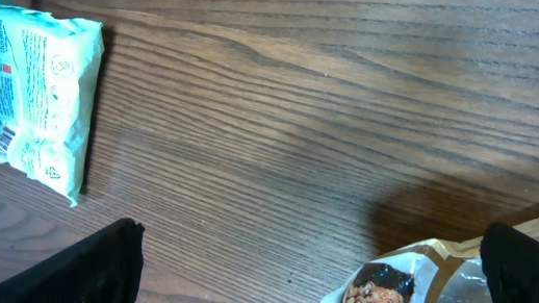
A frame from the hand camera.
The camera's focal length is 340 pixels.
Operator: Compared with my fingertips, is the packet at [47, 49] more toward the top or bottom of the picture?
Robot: The packet at [47, 49] is closer to the top edge than the fingertips.
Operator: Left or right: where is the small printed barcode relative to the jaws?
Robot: Confirmed: left.
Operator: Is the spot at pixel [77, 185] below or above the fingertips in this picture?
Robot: In the picture, the spot at pixel [77, 185] is above the fingertips.
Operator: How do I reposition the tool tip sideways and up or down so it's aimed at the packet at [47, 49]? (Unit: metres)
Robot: Move 0.158 metres left and 0.025 metres up.
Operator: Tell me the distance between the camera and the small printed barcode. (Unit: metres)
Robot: Roughly 0.225 metres from the viewpoint.
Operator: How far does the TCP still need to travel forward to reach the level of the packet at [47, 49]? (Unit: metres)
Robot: Approximately 0.117 metres.
